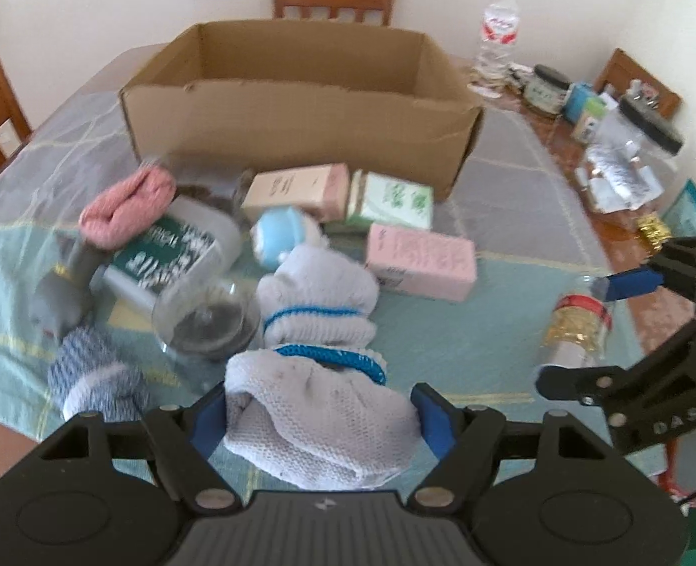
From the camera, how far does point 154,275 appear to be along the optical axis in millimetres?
207

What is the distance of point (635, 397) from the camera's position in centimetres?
11.8

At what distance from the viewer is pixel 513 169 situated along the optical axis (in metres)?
0.396

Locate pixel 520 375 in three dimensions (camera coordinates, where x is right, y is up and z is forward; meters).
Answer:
(0.124, -0.064, 0.240)

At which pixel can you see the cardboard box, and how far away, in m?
(298, 109), 0.256 m

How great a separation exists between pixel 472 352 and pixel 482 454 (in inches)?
7.25

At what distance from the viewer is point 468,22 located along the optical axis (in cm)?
99.8

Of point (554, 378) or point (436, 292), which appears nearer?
point (554, 378)

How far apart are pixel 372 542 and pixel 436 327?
218 mm

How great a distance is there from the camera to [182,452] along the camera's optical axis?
7.0cm

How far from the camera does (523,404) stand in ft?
0.746

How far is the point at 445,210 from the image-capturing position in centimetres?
33.4

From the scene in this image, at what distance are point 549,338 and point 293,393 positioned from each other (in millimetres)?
155

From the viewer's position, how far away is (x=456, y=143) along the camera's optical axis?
28.3 cm

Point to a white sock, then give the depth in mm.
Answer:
(314,413), 114 mm

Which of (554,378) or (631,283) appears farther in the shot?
(631,283)

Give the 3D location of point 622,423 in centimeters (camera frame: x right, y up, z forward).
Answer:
(11.7, -5.6, 11.6)

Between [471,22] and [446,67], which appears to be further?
[471,22]

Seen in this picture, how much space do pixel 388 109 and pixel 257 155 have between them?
4.46 inches
